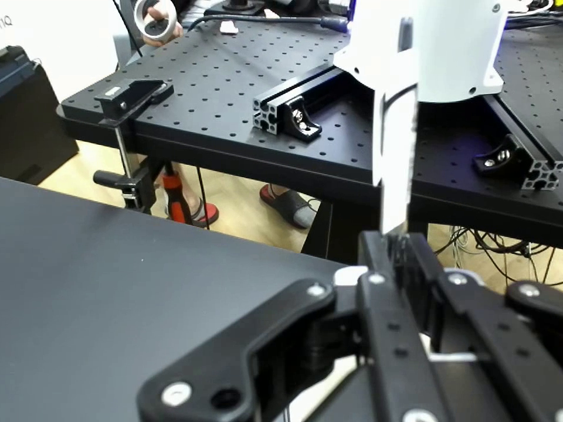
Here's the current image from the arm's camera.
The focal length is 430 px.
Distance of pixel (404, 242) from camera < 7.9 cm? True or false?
False
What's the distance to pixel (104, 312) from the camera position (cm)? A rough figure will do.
34 cm
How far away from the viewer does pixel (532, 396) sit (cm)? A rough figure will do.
7 cm
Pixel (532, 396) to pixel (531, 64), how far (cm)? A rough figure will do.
68 cm
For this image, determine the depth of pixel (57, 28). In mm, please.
1662 mm
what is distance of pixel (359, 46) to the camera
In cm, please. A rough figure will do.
46 cm
